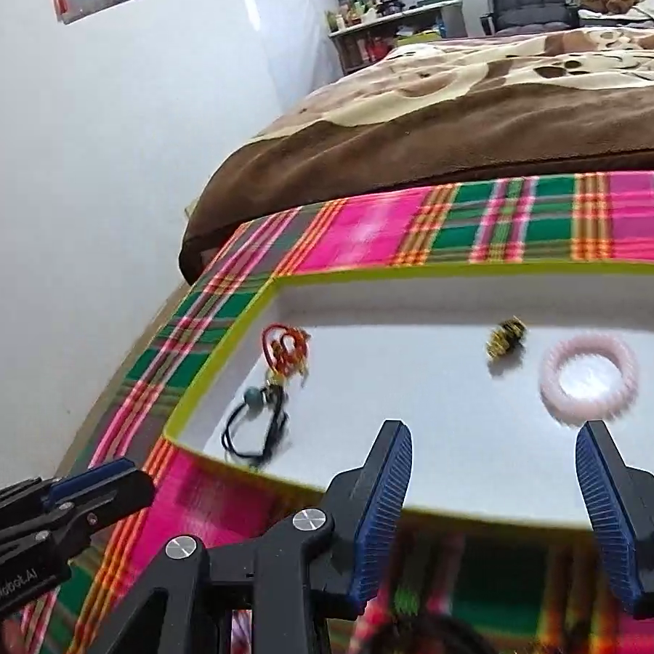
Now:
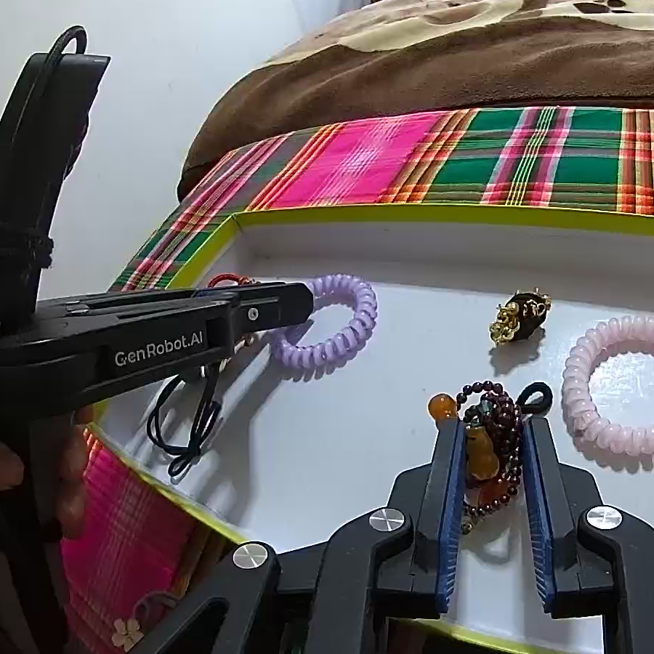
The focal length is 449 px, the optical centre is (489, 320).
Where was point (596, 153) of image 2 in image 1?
[555, 215]
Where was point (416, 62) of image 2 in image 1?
[395, 136]
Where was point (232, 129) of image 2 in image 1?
[231, 201]
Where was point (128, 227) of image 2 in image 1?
[124, 294]
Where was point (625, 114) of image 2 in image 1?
[578, 179]
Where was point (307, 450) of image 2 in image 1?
[361, 442]
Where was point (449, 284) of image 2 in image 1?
[453, 322]
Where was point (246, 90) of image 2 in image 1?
[240, 164]
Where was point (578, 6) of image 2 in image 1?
[538, 71]
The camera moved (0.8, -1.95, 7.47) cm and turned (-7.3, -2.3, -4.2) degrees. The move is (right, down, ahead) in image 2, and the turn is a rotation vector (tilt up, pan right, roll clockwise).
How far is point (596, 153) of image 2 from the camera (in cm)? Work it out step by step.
Match in image 1: (555, 215)
Lens distortion: too large to triangulate
Depth by eye ≈ 26.3 cm
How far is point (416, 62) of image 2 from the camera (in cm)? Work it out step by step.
Match in image 1: (395, 136)
Lens distortion: too large to triangulate
Depth by eye ≈ 63.4 cm
